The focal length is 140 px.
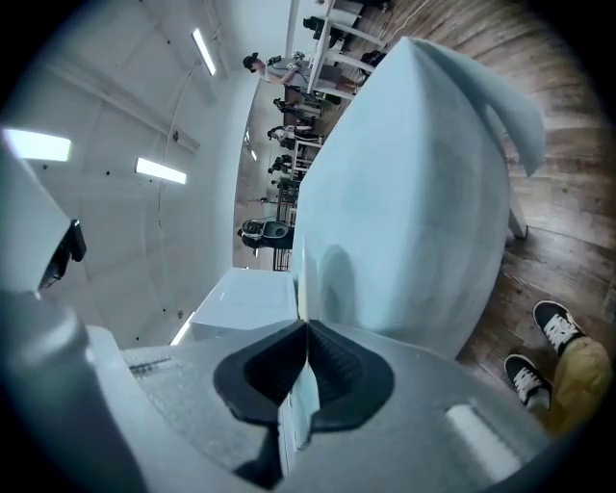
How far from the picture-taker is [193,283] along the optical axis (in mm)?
3724

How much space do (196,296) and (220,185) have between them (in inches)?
136.11

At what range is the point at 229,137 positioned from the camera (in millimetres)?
3012

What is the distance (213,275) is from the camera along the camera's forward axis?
3796 millimetres

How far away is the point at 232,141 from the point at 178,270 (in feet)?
12.58

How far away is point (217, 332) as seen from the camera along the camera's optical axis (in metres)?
0.25

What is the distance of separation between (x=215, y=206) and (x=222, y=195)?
0.35 meters

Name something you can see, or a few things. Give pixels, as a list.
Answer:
- thin pale strip (298,400)

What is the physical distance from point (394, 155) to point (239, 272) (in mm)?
553

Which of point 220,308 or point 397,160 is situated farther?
point 220,308

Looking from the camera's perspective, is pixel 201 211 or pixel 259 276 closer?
pixel 259 276

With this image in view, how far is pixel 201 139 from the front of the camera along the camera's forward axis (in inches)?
111.99

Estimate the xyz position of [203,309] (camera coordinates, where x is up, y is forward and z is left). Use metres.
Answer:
(-0.144, 0.286, 0.253)

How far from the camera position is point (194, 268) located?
11.918ft

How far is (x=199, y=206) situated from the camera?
3306 mm

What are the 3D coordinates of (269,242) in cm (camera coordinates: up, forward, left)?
(12.3, 251.8, 71.9)

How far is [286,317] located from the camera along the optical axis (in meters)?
0.33
